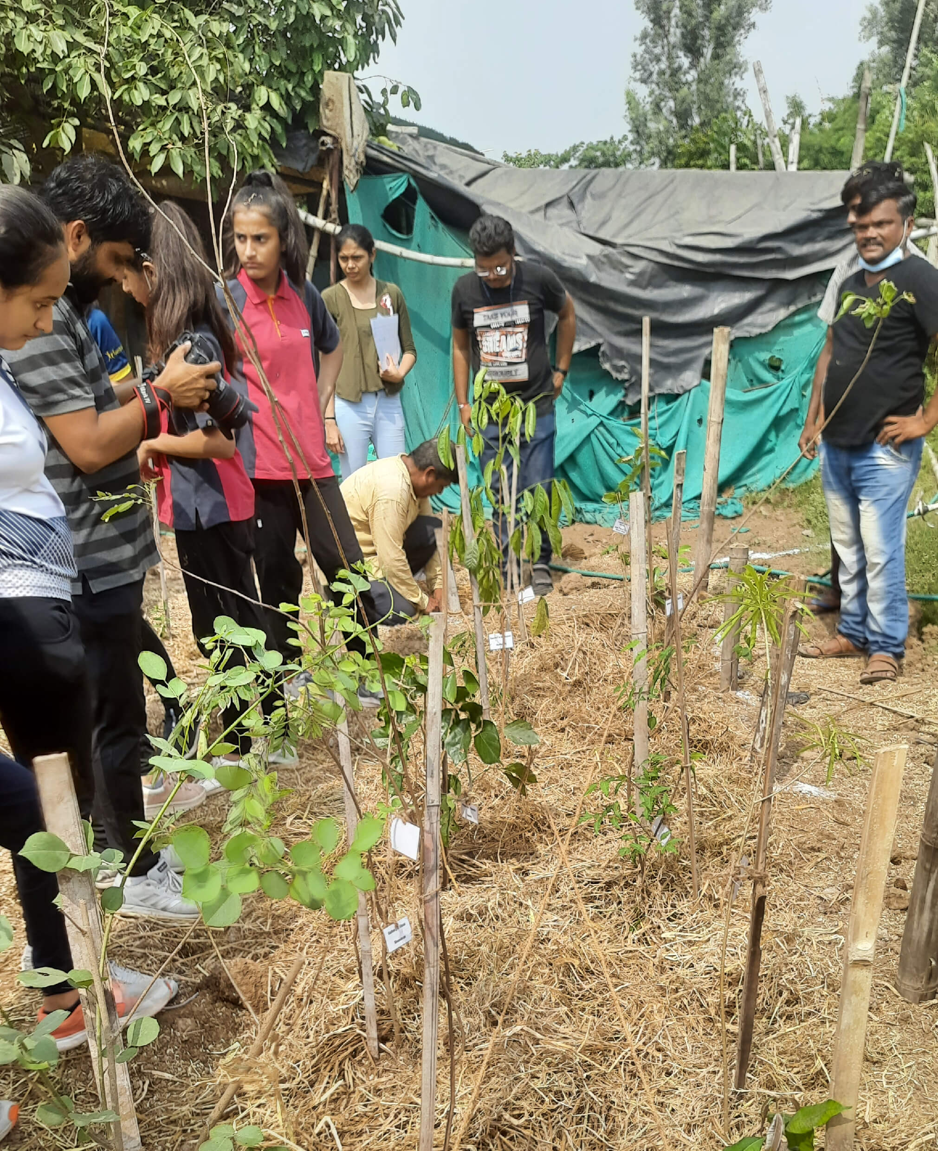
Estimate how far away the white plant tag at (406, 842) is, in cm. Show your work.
Endpoints: (393, 817), (416, 860)
Real size: about 7.0 cm
Size in pixels = sqrt((416 - 393)^2 + (860 - 817)^2) = 49 px
Focal length: about 890 px
Distance = focal length * real size / size in pixels = 890 * 7.0 / 49 = 127.1 cm
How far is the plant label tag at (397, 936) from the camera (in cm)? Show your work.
Endpoints: (385, 942), (411, 927)
Real size: about 4.5 cm
Size in pixels = sqrt((411 - 385)^2 + (942 - 927)^2) = 30 px
Distance = focal length * real size / size in pixels = 890 * 4.5 / 30 = 133.5 cm
